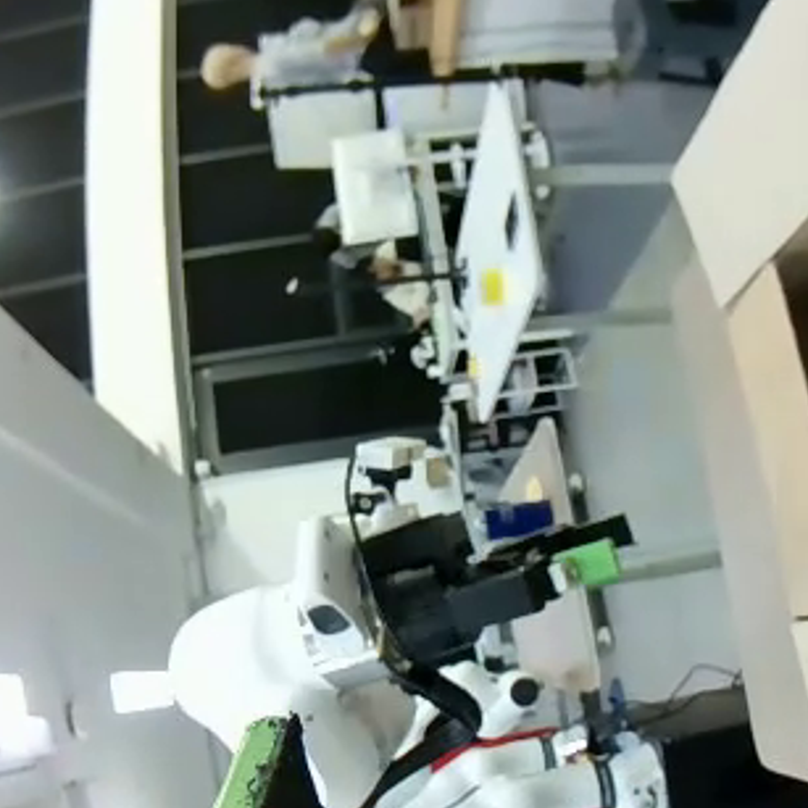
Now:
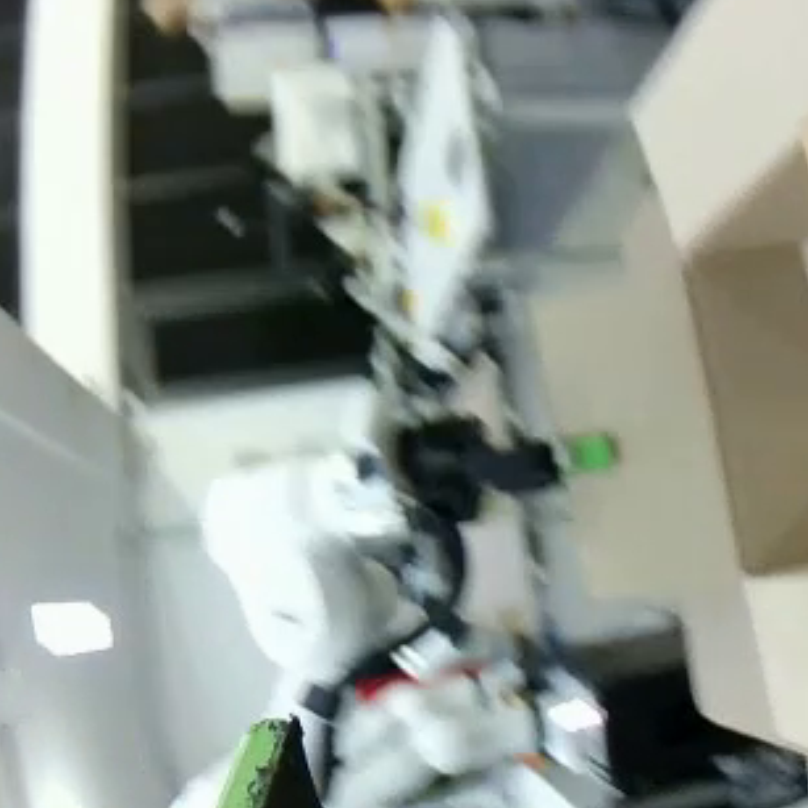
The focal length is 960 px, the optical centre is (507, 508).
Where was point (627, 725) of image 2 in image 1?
[688, 779]
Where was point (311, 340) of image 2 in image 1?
[378, 410]
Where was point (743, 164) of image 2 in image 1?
[774, 225]
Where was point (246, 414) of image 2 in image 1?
[311, 476]
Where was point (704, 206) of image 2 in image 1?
[742, 266]
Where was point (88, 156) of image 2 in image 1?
[150, 223]
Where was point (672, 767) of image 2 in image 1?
out of view
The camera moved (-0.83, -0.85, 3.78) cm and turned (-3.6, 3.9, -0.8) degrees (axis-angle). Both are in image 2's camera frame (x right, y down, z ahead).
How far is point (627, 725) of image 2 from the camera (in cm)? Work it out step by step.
Same point in image 1: (688, 779)
Lens distortion: too large to triangulate
Depth ≈ 181.1 cm
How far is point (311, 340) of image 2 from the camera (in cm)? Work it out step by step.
Same point in image 1: (378, 410)
Lens distortion: small
Without the rotation = (378, 410) rotated by (3.6, -3.9, 0.8) degrees = (311, 345)
Shift in y = 345 - 340 = 5 px, too small to triangulate
Depth ≈ 433.2 cm
